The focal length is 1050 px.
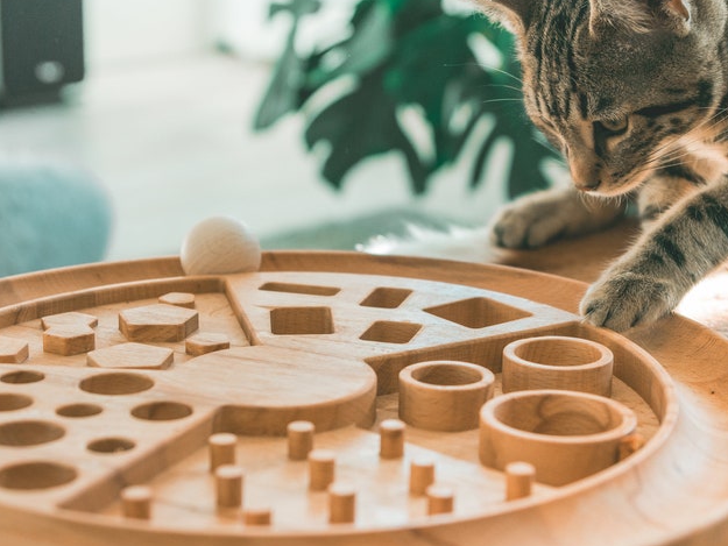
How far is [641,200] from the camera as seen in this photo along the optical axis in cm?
134

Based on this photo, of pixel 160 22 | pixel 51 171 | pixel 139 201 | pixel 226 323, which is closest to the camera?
pixel 226 323

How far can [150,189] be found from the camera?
274cm

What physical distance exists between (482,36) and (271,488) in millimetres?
1713

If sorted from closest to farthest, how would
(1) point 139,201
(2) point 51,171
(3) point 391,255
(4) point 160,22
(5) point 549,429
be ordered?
(5) point 549,429, (3) point 391,255, (2) point 51,171, (1) point 139,201, (4) point 160,22

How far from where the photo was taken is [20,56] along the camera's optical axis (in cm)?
299

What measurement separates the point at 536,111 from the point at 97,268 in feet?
1.83

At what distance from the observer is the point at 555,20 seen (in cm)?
116

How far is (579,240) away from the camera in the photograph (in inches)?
53.2

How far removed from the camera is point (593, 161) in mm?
1144

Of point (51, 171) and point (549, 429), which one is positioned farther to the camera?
point (51, 171)

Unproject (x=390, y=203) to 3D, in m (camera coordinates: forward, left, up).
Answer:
(2.81, -0.07, 0.19)

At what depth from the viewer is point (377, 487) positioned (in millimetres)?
585

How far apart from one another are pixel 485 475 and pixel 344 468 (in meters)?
0.08

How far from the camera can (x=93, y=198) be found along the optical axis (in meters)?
1.89

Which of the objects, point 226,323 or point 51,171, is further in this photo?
point 51,171

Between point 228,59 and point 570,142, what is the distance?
3025 mm

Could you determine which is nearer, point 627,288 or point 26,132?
point 627,288

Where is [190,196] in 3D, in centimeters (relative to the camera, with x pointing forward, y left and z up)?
(269, 44, 20)

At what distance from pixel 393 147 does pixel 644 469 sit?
1.66 metres

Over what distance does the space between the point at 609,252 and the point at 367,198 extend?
1.61 m

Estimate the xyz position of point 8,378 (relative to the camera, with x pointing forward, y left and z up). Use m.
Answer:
(0.69, 0.23, -0.07)

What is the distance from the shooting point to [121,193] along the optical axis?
2.71 meters
